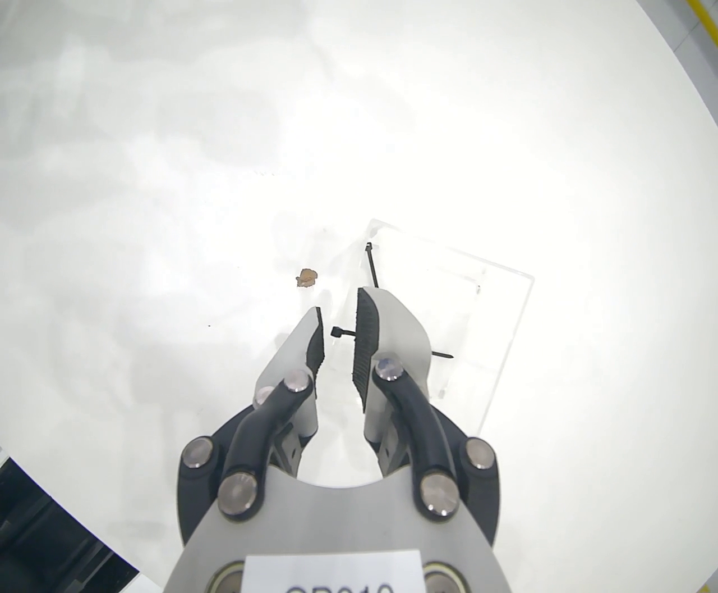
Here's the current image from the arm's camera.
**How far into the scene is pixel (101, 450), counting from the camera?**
Roughly 17.1 centimetres from the viewpoint.

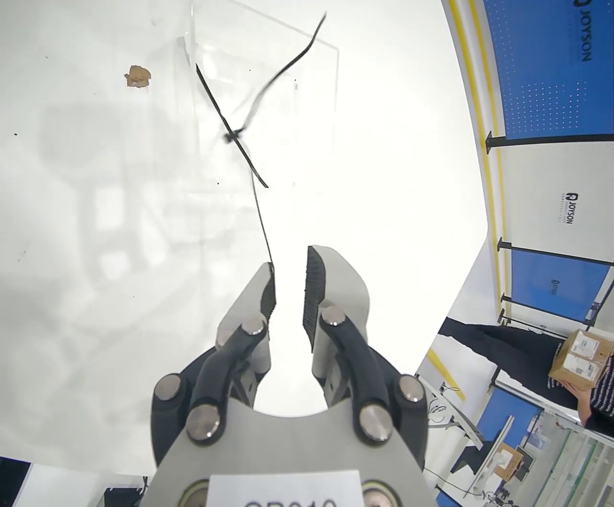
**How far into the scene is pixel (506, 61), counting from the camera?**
Roughly 132.3 centimetres from the viewpoint.

